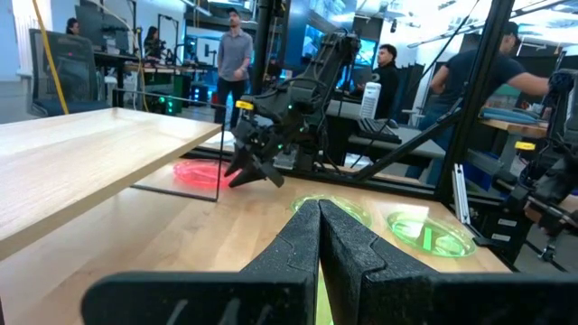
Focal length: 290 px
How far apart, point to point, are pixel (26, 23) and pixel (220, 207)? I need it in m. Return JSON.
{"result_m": 4.15}
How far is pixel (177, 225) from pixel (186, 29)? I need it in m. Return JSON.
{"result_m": 5.01}
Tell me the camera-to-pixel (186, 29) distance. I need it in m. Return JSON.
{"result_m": 4.65}
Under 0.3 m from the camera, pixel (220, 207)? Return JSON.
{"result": false}
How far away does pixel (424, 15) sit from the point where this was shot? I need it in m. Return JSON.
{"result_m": 4.59}
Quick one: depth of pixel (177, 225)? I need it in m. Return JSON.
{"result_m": 0.46}
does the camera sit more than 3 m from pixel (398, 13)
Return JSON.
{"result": true}
